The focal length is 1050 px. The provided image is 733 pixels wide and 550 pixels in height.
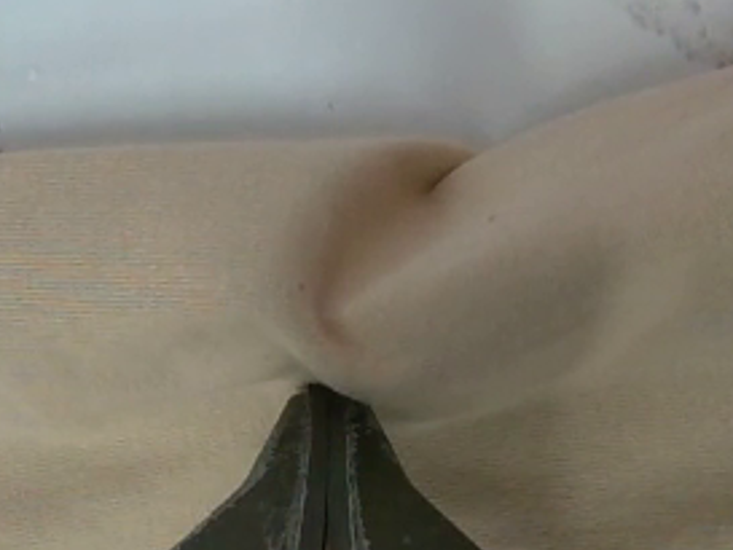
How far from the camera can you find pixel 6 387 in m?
0.146

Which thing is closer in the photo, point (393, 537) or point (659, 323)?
point (393, 537)

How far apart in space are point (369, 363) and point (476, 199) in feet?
0.084

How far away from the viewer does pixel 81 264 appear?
14.0cm

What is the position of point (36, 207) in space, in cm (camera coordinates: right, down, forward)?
(-4.5, -0.9, 14.2)

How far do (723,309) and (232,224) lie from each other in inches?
2.51

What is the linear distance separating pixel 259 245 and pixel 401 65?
0.032 m

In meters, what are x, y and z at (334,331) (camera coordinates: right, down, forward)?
(-0.004, 0.007, 0.136)

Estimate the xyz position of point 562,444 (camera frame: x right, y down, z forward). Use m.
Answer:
(0.027, 0.023, 0.144)

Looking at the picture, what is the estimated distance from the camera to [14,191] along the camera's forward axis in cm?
14.2

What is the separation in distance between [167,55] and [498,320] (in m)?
0.059

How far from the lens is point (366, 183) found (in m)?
0.138

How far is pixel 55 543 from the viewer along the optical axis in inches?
6.05

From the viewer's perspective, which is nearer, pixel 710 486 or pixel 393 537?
pixel 393 537

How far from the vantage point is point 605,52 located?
142mm

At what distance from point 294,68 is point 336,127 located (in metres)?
0.010

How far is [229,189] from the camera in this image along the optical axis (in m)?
0.138

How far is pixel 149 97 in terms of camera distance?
14.7 centimetres

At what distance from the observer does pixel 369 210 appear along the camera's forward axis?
0.455 ft

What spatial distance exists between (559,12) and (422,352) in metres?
0.050
